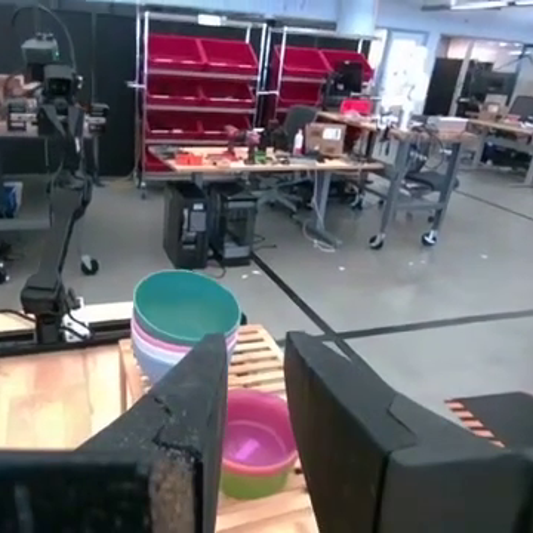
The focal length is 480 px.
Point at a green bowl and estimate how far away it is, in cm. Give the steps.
Location: (185, 310)
Opposite edges: (133, 307), (239, 307)
Span in pixels = 239 − 133 = 106 px
Real span ≈ 14.5 cm
Distance from the camera = focal length × real span ÷ span in pixels = 480 × 14.5 ÷ 106 = 65.7 cm
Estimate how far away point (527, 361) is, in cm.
260.4
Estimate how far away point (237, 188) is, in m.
3.643
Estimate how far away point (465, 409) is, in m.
2.208
